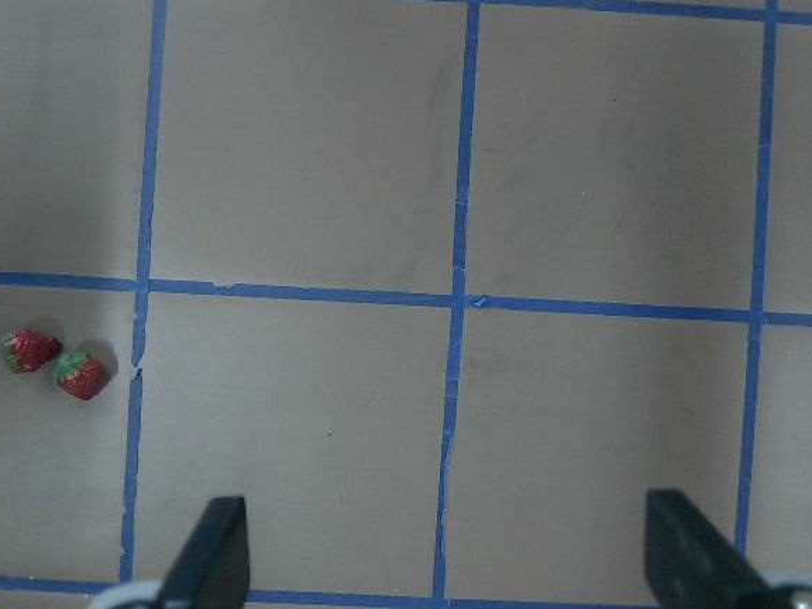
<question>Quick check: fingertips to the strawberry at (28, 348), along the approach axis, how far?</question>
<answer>The strawberry at (28, 348): 12.5 inches.</answer>
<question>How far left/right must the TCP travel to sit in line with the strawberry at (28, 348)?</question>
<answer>11.2 inches left to line up with the strawberry at (28, 348).</answer>
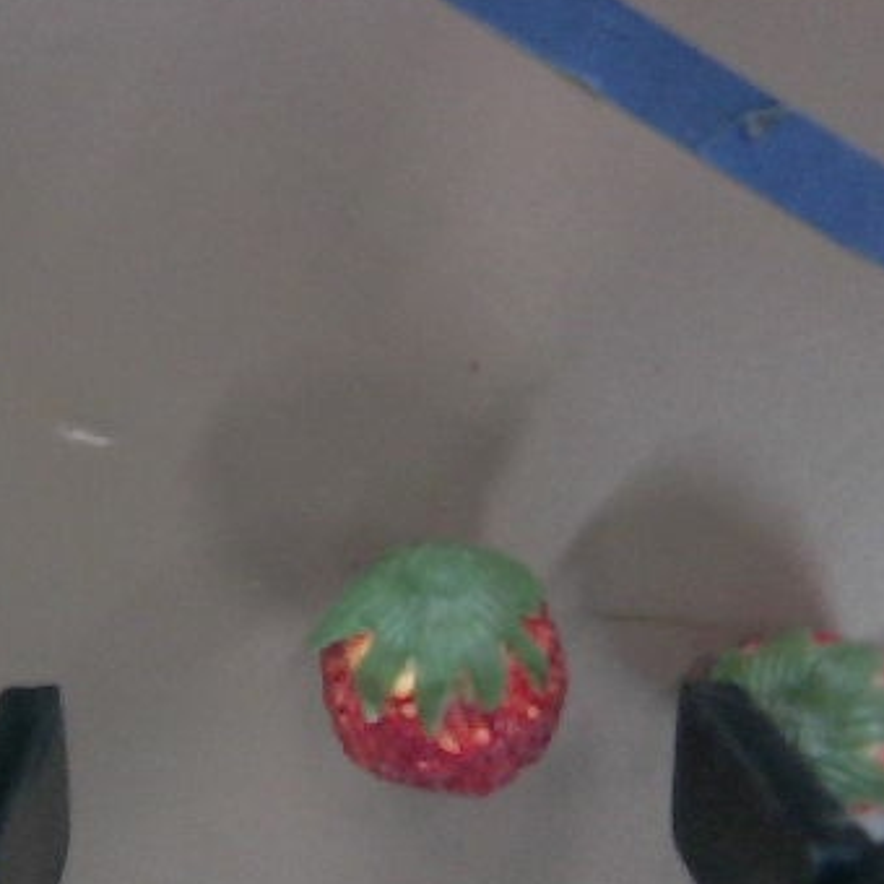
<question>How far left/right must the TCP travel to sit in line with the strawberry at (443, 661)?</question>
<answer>0.3 inches right to line up with the strawberry at (443, 661).</answer>
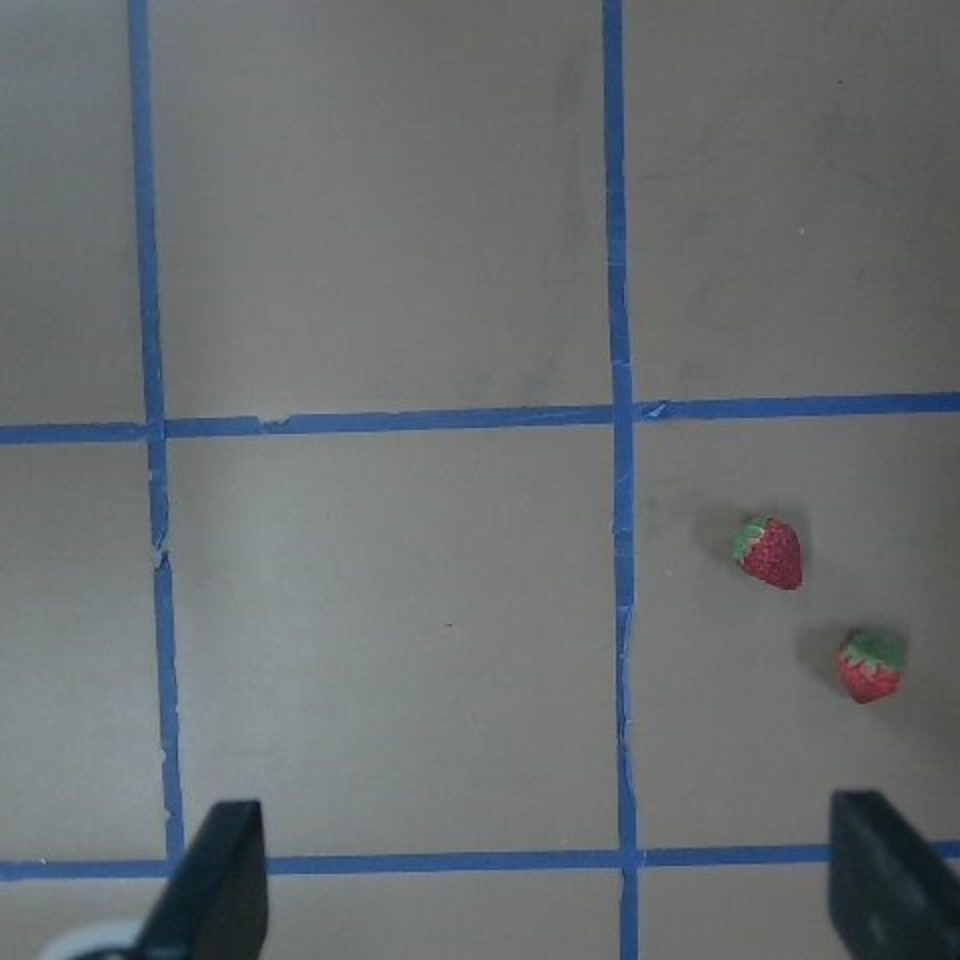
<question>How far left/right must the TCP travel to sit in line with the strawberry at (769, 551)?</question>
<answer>5.2 inches right to line up with the strawberry at (769, 551).</answer>
